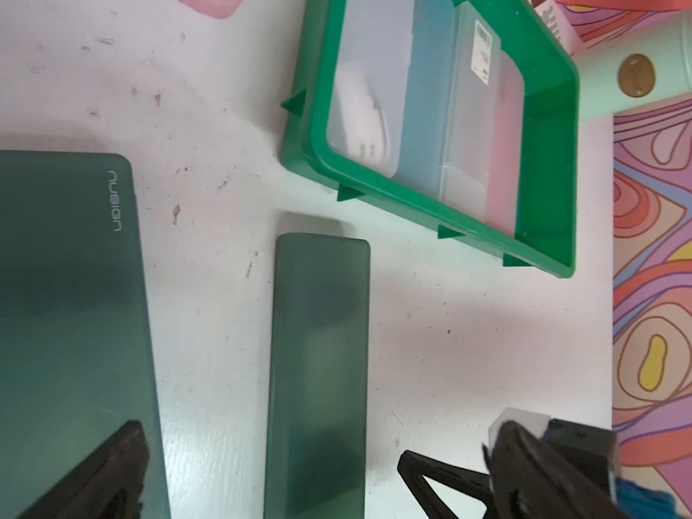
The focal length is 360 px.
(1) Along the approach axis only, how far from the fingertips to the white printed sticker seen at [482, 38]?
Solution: 35.4 centimeters
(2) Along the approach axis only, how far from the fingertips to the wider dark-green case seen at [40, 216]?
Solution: 7.9 centimeters
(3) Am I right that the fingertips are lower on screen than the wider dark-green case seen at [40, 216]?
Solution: yes
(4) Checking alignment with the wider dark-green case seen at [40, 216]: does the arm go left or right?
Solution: left
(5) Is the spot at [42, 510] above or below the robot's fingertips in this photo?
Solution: below
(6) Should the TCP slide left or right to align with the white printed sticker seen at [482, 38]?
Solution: right
